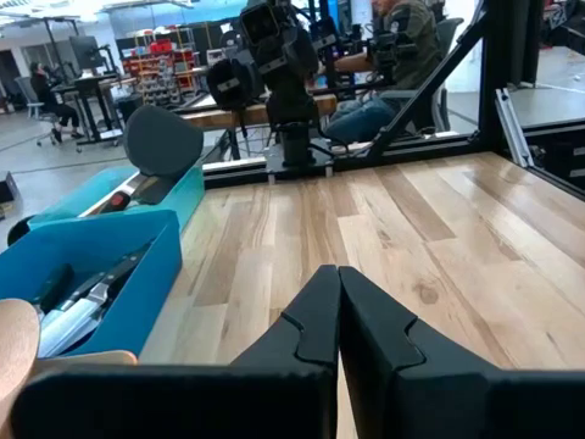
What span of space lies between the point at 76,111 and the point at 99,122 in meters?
0.256

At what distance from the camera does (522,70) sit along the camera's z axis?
707mm

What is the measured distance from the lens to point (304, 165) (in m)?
0.745

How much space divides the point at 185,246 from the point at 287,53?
0.946ft

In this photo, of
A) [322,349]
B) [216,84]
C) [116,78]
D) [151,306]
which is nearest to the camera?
[322,349]

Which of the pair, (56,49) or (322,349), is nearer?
(322,349)

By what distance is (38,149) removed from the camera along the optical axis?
185.68 inches

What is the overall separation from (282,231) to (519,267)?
28.5 cm

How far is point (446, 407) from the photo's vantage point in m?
0.042

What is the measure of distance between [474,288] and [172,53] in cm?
390.7

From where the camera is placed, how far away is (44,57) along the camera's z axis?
4272 mm

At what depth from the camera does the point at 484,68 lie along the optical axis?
700mm

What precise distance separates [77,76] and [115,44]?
693 millimetres

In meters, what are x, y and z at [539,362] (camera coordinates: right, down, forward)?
(0.176, 0.102, 0.274)

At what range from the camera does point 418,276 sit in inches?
15.41

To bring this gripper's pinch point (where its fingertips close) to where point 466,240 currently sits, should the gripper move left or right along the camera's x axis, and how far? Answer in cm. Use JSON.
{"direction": "right", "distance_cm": 18.2}

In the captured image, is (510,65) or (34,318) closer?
(34,318)

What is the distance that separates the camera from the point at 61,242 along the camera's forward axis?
1.664ft

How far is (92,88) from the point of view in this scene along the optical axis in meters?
4.157

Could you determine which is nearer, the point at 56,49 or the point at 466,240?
the point at 466,240

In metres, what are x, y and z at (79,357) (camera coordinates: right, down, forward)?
(-0.144, 0.094, 0.268)

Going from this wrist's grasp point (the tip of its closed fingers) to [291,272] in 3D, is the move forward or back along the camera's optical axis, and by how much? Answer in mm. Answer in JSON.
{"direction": "forward", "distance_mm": 327}

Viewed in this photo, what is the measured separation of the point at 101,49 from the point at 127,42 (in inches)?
11.95

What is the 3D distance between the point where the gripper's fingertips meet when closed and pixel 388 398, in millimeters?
48

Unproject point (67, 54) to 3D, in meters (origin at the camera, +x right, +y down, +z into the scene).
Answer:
(-2.358, -1.732, 4.176)

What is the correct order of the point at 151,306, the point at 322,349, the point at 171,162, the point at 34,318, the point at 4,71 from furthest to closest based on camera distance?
the point at 4,71 > the point at 171,162 > the point at 151,306 > the point at 34,318 > the point at 322,349

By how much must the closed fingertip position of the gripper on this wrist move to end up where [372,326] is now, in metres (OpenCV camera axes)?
(0.002, -0.001, -0.038)
